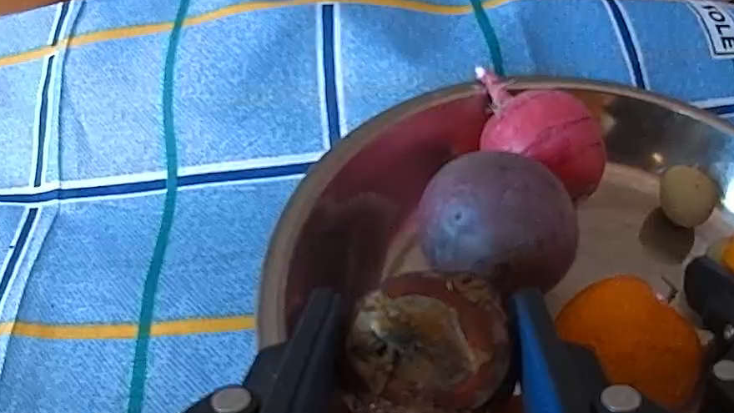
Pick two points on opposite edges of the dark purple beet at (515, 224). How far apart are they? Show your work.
Real size: about 5.0 cm
Opposite edges: (423, 194), (576, 244)
Size in the image = sqrt((576 - 423)^2 + (244 - 194)^2) = 161 px
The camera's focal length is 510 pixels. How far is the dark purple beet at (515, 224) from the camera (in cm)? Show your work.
Distance = focal length * real size / size in the image = 510 * 5.0 / 161 = 15.8 cm
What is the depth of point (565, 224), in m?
0.15
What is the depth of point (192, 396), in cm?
14.2
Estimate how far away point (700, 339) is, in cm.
12.9
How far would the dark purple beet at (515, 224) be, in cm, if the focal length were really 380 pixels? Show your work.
Distance = focal length * real size / size in the image = 380 * 5.0 / 161 = 11.8 cm
